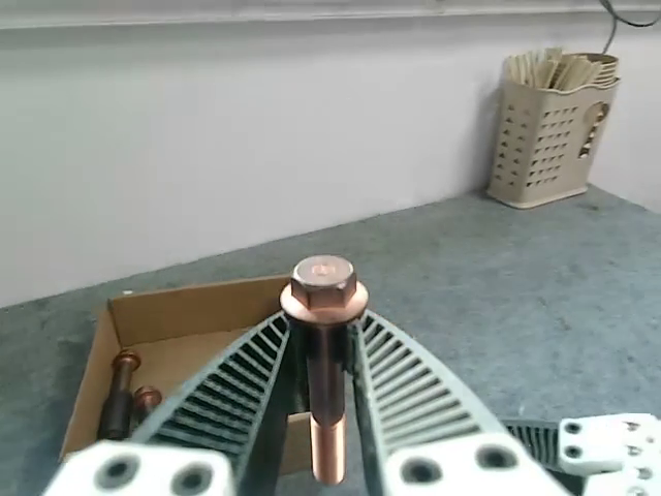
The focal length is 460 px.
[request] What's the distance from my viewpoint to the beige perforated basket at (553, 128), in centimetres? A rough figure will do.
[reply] 58 centimetres.
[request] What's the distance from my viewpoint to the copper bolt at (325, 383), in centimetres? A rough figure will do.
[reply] 12 centimetres.
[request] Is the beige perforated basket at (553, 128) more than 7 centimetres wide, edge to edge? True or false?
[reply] True.
